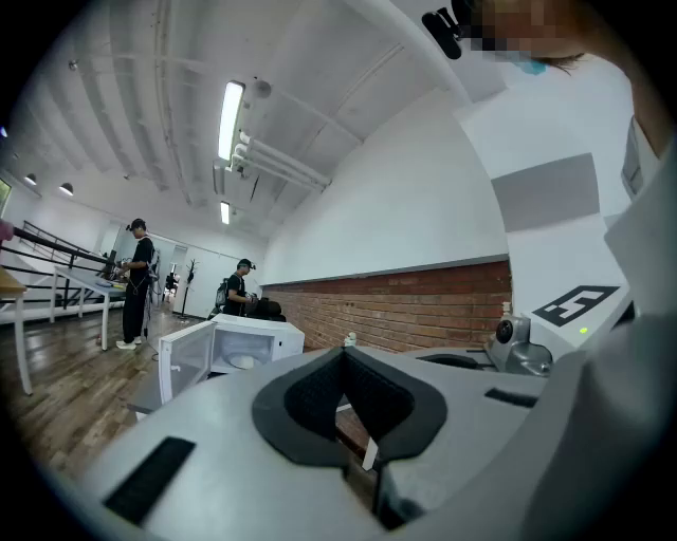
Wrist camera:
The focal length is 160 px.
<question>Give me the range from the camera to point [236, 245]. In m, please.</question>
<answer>Approximately 4.57m.</answer>
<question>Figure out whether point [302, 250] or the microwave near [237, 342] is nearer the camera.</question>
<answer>The microwave near [237, 342].</answer>
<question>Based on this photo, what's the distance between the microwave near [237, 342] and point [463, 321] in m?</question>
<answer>Approximately 1.29m.</answer>
